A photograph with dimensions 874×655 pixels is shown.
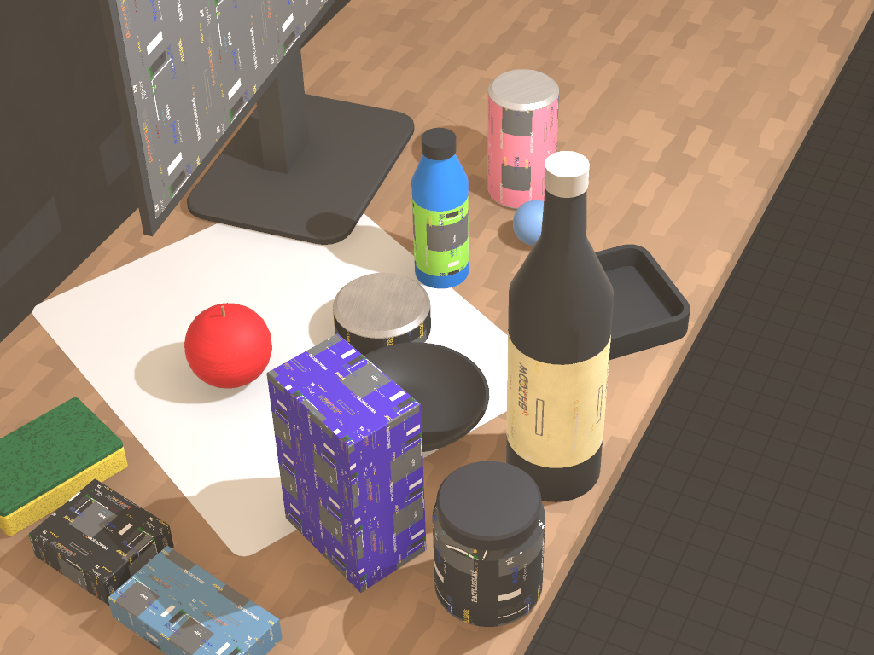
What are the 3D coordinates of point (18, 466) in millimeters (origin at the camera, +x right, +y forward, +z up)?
(-329, 1205, -110)

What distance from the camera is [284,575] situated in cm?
115.9

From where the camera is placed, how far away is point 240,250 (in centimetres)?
144.5

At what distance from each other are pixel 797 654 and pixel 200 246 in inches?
46.06

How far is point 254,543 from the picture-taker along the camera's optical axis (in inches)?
46.52

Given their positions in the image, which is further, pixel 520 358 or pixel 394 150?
pixel 394 150

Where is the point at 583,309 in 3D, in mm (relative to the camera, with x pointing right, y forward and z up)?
(103, 1079, 13)

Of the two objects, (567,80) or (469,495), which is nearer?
(469,495)

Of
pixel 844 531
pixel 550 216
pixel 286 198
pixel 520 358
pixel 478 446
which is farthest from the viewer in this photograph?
pixel 844 531

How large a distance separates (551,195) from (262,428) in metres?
0.367

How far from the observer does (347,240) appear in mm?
1453

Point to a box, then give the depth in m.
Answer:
(100, 539), 1.152 m

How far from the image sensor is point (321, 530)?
1.150m

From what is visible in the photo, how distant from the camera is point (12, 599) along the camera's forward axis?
3.764 ft

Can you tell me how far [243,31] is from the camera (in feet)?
4.341

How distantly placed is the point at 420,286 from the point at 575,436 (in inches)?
10.01

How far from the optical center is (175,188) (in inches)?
49.71

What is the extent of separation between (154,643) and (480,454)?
303 mm
